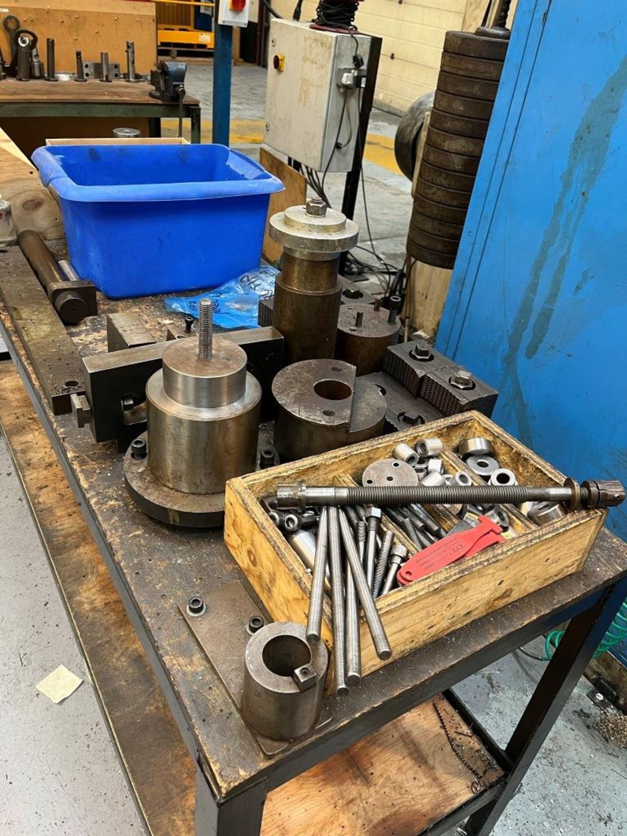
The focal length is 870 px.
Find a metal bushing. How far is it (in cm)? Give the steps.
Location: (196, 430)
Edges: (174, 522), (209, 320)
Size in the image = sqrt((209 - 174)^2 + (522 - 320)^2) = 205 px
Real size ≈ 21.5 cm
Depth = focal length * real size / size in the image = 870 * 21.5 / 205 = 91.2 cm
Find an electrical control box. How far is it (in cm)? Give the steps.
Location: (315, 94)
Edges: (308, 23), (318, 170)
Size in the image = sqrt((318 - 308)^2 + (170 - 23)^2) = 147 px
Real size ≈ 40.6 cm
Depth = focal length * real size / size in the image = 870 * 40.6 / 147 = 240.3 cm
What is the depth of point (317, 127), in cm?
238.2
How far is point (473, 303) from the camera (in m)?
1.823
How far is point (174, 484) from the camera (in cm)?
93.4
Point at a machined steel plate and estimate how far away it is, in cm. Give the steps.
Location: (232, 644)
Edges: (209, 592), (279, 751)
Size in the image = sqrt((279 - 209)^2 + (751 - 592)^2) = 174 px
Real size ≈ 16.8 cm
Depth = focal length * real size / size in the image = 870 * 16.8 / 174 = 84.0 cm
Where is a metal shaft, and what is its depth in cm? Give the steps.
Location: (337, 601)
Edges: (332, 506), (342, 693)
Size in the image = sqrt((342 - 332)^2 + (693 - 506)^2) = 187 px
Real size ≈ 16.2 cm
Depth = focal length * real size / size in the image = 870 * 16.2 / 187 = 75.4 cm
